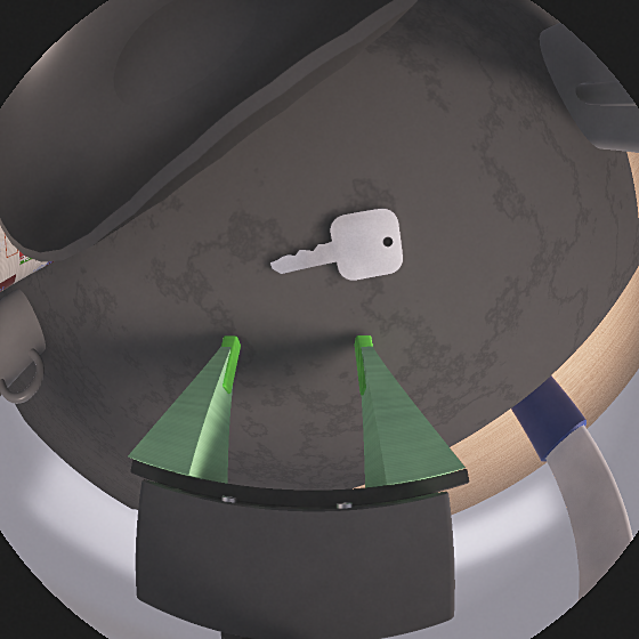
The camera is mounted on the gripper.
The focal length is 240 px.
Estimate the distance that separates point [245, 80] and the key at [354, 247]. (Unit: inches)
Estimated: 3.0 in.
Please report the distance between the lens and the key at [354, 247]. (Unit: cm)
Its depth is about 8.6 cm.
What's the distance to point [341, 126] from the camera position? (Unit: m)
I'd estimate 0.066 m.
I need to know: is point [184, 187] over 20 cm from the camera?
No
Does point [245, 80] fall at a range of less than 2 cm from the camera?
No
